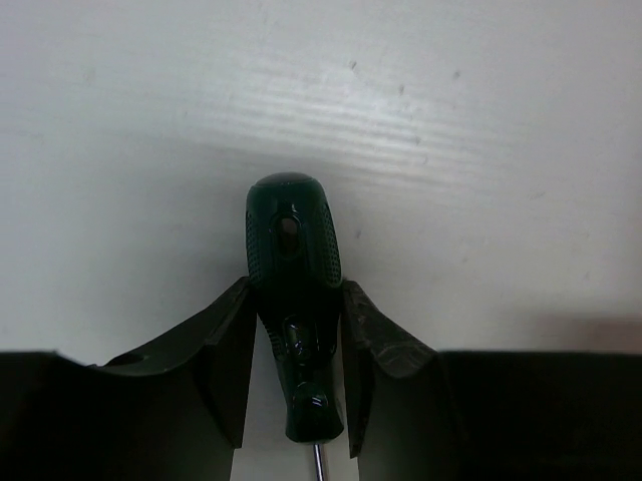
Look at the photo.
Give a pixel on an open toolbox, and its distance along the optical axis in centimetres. I don't see the open toolbox anywhere in the frame.
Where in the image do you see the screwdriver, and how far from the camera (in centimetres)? (292, 250), 12 cm
